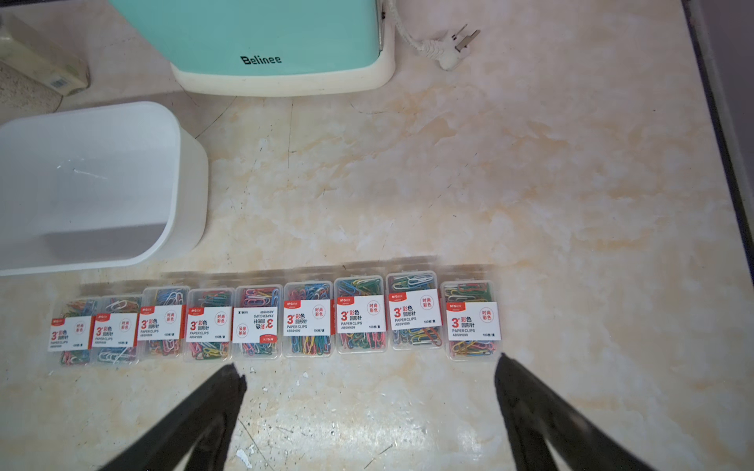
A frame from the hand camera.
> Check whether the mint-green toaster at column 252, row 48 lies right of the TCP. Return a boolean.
false
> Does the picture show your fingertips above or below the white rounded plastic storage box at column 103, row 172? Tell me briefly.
In the picture, the fingertips are below the white rounded plastic storage box at column 103, row 172.
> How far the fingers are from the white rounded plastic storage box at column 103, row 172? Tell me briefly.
Close to 447 mm.
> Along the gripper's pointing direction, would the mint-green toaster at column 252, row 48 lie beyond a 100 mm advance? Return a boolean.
true
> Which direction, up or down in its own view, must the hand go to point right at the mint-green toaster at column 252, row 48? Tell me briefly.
Up.
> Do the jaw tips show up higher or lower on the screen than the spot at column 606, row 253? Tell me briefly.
The jaw tips are lower in the picture.
